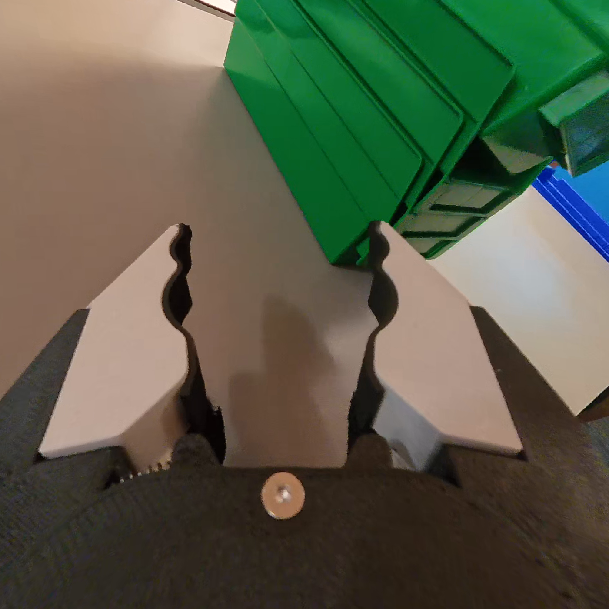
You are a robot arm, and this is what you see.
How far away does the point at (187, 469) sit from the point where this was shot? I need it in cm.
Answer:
5.6
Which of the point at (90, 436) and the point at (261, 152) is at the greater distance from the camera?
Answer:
point at (261, 152)
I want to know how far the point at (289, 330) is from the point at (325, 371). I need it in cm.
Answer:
3.1
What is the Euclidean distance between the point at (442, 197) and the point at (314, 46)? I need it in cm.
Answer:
14.3
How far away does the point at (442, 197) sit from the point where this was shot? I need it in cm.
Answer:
20.2
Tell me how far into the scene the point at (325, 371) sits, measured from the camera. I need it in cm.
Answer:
20.7
